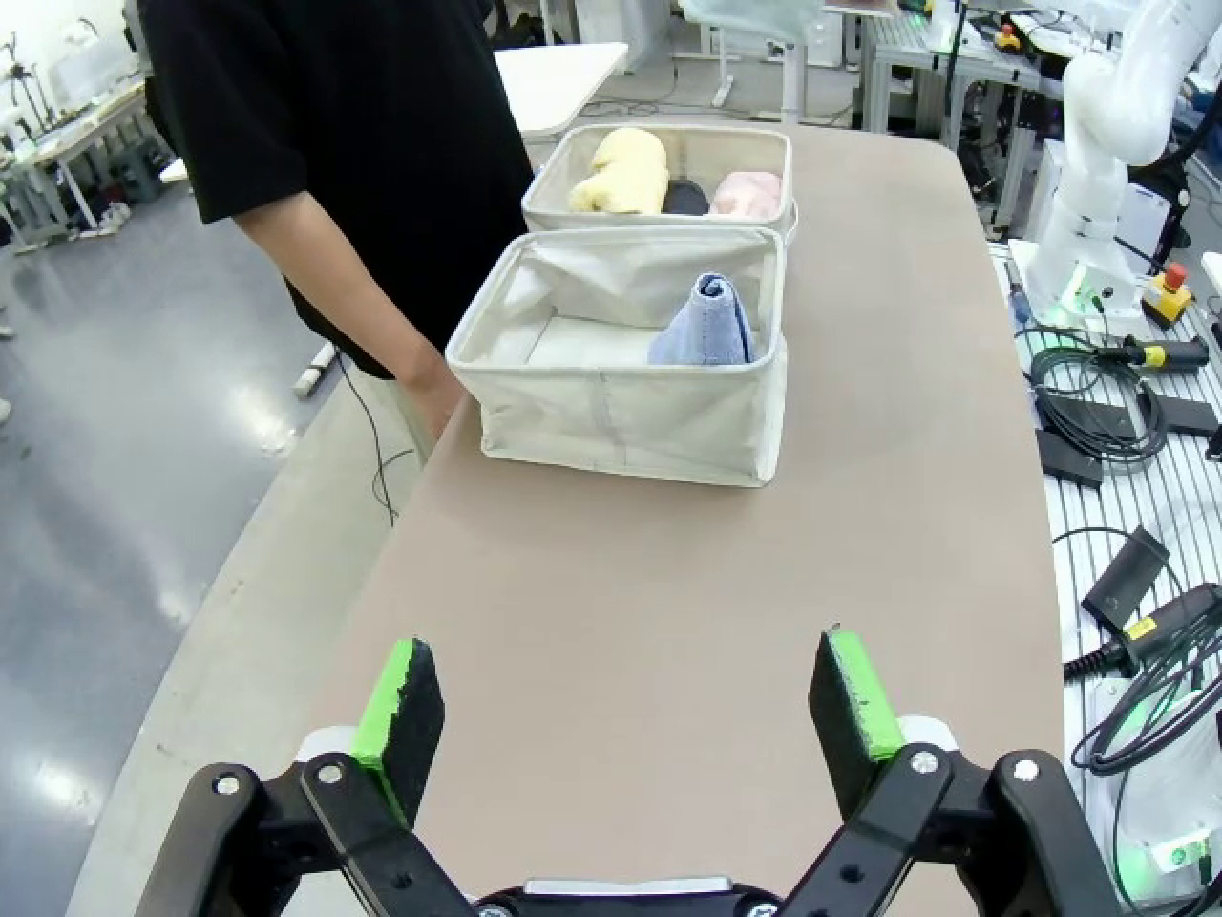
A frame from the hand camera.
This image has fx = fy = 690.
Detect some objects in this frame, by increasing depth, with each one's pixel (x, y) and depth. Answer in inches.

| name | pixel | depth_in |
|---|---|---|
| blue cloth | [711, 327] | 19.2 |
| black power adapter | [1125, 654] | 22.2 |
| black power adapter | [1116, 597] | 24.2 |
| yellow cloth | [631, 176] | 28.0 |
| white fabric storage bin | [550, 348] | 29.1 |
| pink cloth | [749, 195] | 29.5 |
| dark gray cloth | [684, 197] | 30.9 |
| white fabric storage bin | [705, 155] | 31.9 |
| white table | [547, 86] | 54.1 |
| white table | [62, 146] | 114.5 |

